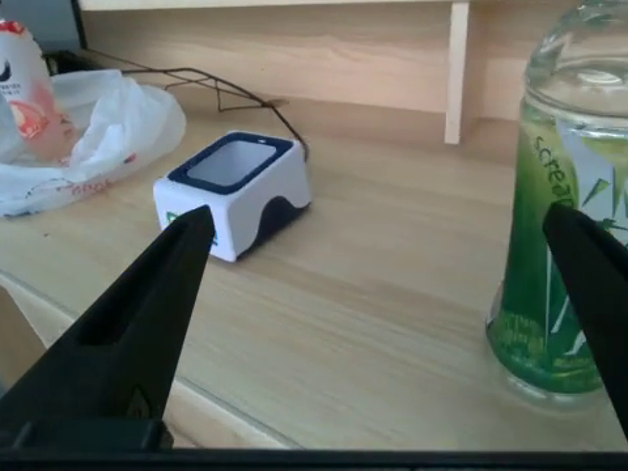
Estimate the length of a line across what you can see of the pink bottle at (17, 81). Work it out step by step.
Actual size: about 6.5 cm
Opposite edges: (0, 91), (45, 66)
Apparent size = sqrt((45 - 0)^2 + (91 - 66)^2) = 51 px
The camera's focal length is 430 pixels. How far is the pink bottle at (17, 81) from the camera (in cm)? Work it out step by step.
Depth = focal length * actual size / apparent size = 430 * 6.5 / 51 = 54.8 cm
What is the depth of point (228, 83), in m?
0.825
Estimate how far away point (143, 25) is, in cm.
86.6
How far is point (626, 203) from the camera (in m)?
0.152
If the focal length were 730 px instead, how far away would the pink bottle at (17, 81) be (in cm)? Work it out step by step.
Depth = focal length * actual size / apparent size = 730 * 6.5 / 51 = 93.0 cm
